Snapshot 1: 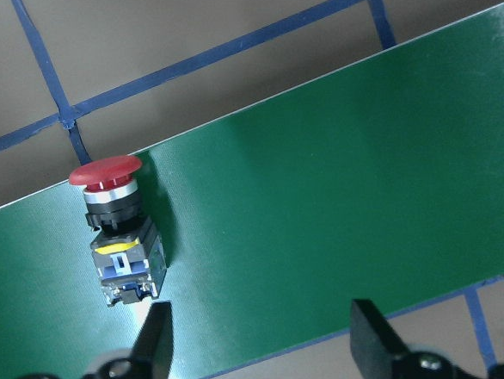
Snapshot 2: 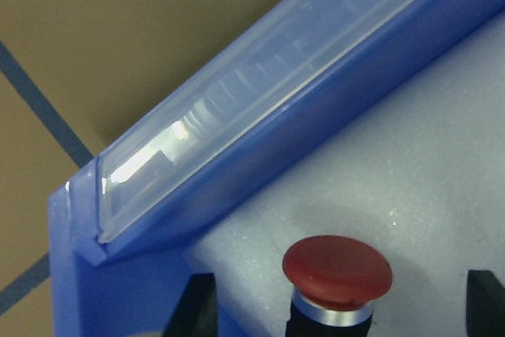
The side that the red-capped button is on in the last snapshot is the right.
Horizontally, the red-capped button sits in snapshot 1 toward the left.
